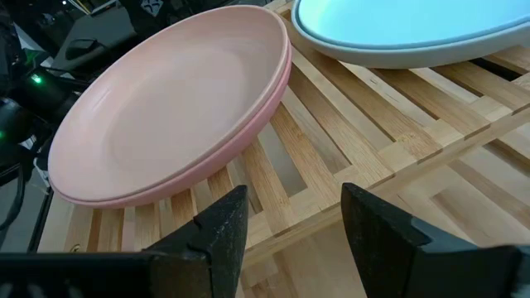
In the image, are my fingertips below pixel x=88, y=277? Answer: no
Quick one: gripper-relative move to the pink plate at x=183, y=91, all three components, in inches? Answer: 3.2 inches to the left, 0.9 inches up and 5.2 inches forward
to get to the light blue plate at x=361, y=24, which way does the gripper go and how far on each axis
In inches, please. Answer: 2.5 inches to the right, 2.9 inches up and 5.4 inches forward
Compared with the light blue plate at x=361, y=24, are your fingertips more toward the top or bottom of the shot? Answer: bottom
